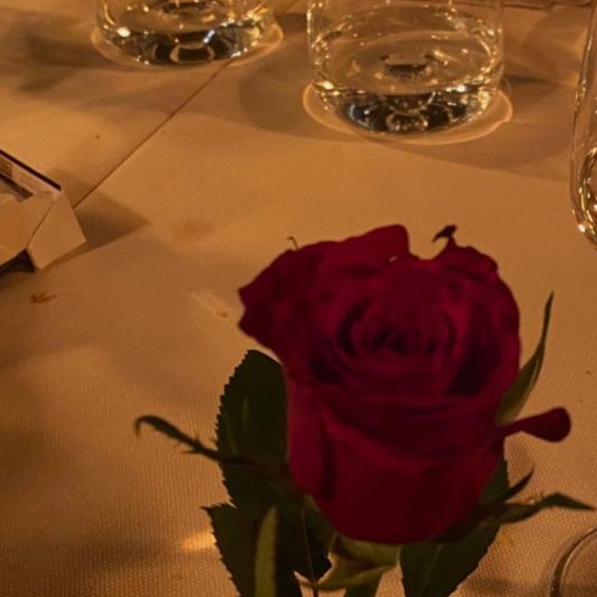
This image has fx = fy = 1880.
Q: Which is farther from the spot the photo was taken from, the rose bloom @ 392,378 or the second tumbler glass @ 406,3?
A: The second tumbler glass
Q: For a 4cm opening, is the rose bloom @ 392,378 narrow enough? Yes or no?
A: No
